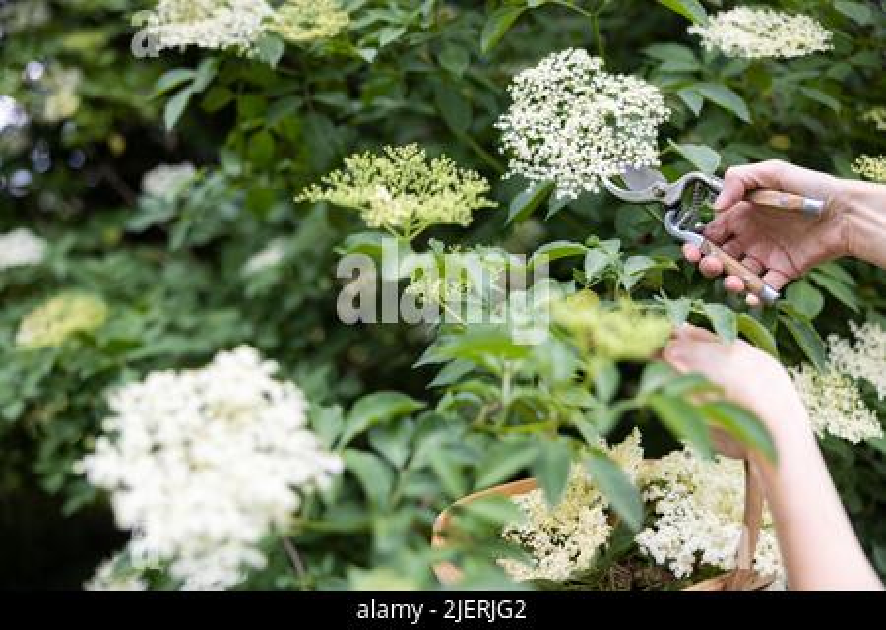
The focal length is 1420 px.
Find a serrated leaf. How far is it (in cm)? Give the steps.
Pixel: (377, 412)
Edge pixels: (341, 436), (414, 398)
Size in pixels = sqrt((414 - 341)^2 + (436 - 398)^2) = 82 px
Actual size: about 6.2 cm
Distance from the camera = focal length * actual size / size in pixels = 1420 * 6.2 / 82 = 107.4 cm
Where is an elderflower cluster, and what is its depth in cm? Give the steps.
Pixel: (207, 465)
Edge pixels: (126, 548), (294, 384)
Size in pixels = sqrt((294 - 126)^2 + (548 - 384)^2) = 235 px
Actual size: about 16.3 cm
Distance from the camera = focal length * actual size / size in pixels = 1420 * 16.3 / 235 = 98.5 cm
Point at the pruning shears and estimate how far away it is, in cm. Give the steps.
Pixel: (690, 215)
Edge pixels: (603, 178), (816, 217)
Size in pixels = sqrt((816 - 603)^2 + (217 - 178)^2) = 217 px
Actual size: about 21.7 cm
Distance from the camera = focal length * actual size / size in pixels = 1420 * 21.7 / 217 = 142.0 cm
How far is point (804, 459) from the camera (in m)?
1.077
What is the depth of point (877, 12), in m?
1.725
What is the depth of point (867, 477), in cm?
162.2
